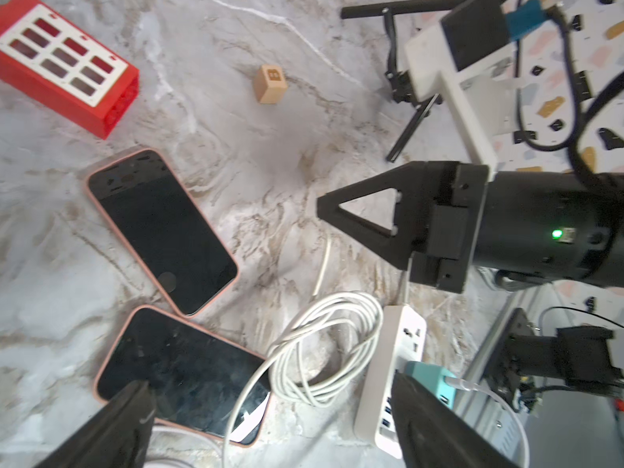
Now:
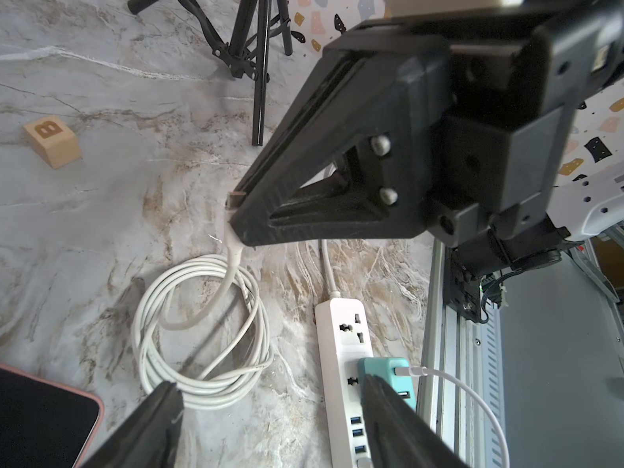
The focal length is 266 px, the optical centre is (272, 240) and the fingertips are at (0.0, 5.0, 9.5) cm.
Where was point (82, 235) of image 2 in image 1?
[259, 156]
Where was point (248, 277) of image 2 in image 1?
[345, 251]
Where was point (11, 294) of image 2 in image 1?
[211, 169]
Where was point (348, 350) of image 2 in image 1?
[403, 350]
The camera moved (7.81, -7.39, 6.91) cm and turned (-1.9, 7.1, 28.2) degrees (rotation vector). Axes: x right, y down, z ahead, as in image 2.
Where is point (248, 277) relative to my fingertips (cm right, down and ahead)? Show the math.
Same point in image 1: (345, 251)
Lens distortion: small
With the camera's turn undone = (345, 251) rotated by (1.9, -7.1, -28.2) degrees = (306, 215)
Parallax in y = 215 - 277 = -62 px
Pixels from centre = 215 - 240 = -25 px
Depth = (focal length × move down - pixels from centre × move ahead) / parallax = (266 × (-7.39) - (-25) × 6.91) / (-62) = (-1965.74 - (-172.75)) / (-62) = -1792.99 / (-62) = 28.9 cm
Right of the camera ≈ -2.6 cm
Down from the camera ≈ 3.7 cm
From the fingertips = (right, down, depth) - fingertips = (-2.6, 3.7, 28.9) - (0.0, 5.0, 9.5) = (-2.6, -1.3, 19.4) cm
If I closed now, would that point be between the fingertips? no
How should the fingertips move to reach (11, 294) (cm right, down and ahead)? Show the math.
Same point in image 1: (211, 169)
Lens distortion: small
With the camera's turn undone = (211, 169) rotated by (1.9, -7.1, -28.2) degrees = (145, 204)
Parallax in x = 145 - 11 = 134 px
Pixels from centre = 145 - 272 = -127 px
Depth = (focal length × move right - pixels from centre × move ahead) / parallax = (266 × 7.81 - (-127) × 6.91) / 134 = (2077.46 - (-877.57)) / 134 = 2955.03 / 134 = 22.1 cm
Right of the camera ≈ -21.7 cm
Down from the camera ≈ 4.2 cm
From the fingertips = (right, down, depth) - fingertips = (-21.7, 4.2, 22.1) - (0.0, 5.0, 9.5) = (-21.7, -0.8, 12.6) cm
If I closed now, would that point be between the fingertips? no
